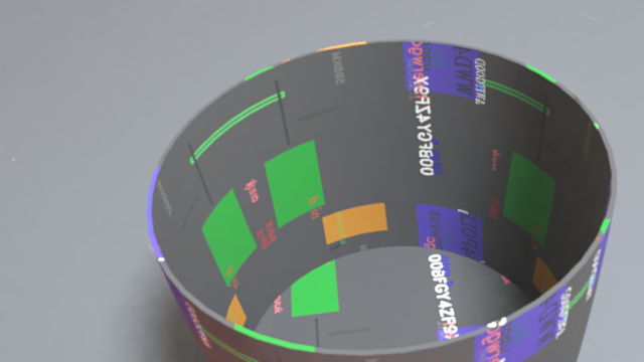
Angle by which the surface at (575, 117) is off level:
89°
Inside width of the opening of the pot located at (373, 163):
12.8 cm
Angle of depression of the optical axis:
41°
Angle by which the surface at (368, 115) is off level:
87°
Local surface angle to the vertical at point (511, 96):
2°
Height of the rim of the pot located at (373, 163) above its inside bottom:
9.6 cm
